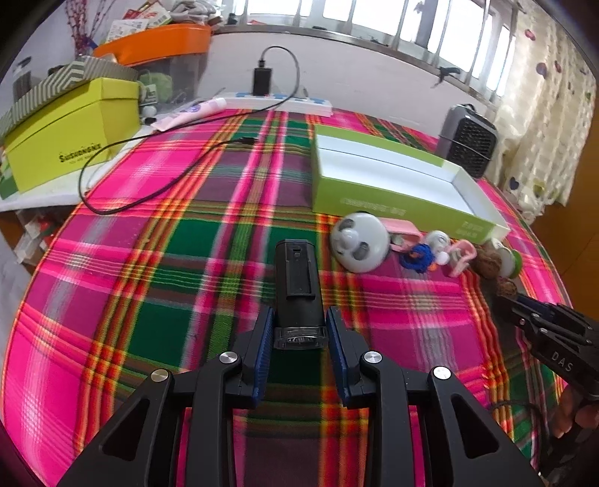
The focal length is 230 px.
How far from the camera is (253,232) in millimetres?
169

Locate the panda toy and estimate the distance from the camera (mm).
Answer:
(360,242), 148 mm

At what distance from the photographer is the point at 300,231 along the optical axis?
0.176 meters

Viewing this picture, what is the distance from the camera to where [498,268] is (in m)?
0.159

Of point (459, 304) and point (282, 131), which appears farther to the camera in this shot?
point (282, 131)

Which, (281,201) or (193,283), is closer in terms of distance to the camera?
(193,283)

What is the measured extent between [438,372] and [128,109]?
46.9 cm

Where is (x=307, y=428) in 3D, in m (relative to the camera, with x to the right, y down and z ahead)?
(0.004, 0.084, 0.089)

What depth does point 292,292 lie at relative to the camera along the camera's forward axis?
0.114 metres

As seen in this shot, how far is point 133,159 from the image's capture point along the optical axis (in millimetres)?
226

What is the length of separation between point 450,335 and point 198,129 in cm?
39.9

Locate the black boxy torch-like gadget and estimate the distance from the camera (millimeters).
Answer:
(298, 287), 117 millimeters

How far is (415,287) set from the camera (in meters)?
0.156

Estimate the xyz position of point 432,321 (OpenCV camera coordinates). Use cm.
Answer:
(9.4, 4.7, 13.9)

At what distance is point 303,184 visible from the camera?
220 mm

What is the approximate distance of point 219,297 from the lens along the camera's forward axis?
0.131 metres

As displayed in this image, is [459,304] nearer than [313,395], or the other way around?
[313,395]

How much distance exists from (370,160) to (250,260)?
8.87 inches

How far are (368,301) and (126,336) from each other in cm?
15.4
